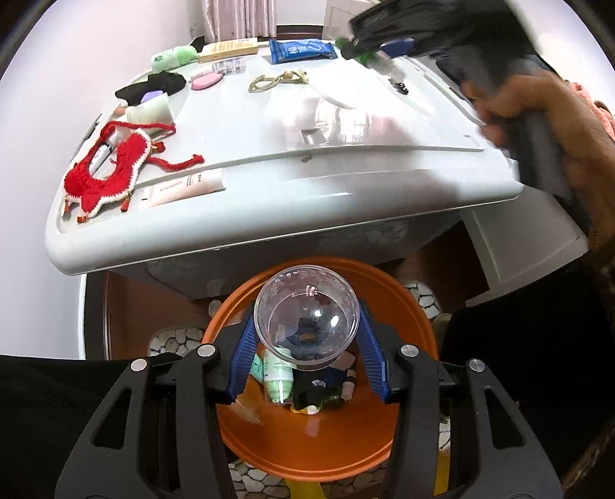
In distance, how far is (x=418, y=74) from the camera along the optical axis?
0.34 metres

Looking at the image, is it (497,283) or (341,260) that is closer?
(341,260)

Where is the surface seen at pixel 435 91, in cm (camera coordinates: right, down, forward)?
(22.7, -28.4, 31.0)

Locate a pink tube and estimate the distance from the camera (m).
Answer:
(185, 188), 0.162 m

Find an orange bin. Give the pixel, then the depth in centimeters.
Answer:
(415, 319), 22.5 centimeters

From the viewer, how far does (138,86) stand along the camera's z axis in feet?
0.71

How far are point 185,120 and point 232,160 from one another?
11.0 cm

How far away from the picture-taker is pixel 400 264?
53.7 cm

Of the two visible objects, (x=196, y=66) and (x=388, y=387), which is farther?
(x=196, y=66)

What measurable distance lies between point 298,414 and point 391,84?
56.0cm

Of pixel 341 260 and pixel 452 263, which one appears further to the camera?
pixel 452 263

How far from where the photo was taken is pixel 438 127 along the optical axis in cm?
24.6

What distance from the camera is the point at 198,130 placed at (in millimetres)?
207

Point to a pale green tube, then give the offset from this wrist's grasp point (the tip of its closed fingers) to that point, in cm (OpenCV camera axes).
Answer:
(279,374), offset (-4.7, 16.1, 19.9)

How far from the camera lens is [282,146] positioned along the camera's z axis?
0.654ft

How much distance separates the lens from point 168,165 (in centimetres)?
17.5

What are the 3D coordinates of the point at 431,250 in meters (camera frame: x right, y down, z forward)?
(0.317, 0.002, 0.560)

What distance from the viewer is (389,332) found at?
0.288ft

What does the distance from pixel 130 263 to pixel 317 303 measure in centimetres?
15.9

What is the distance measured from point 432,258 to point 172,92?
2.144 feet

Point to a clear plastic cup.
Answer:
[308,307]
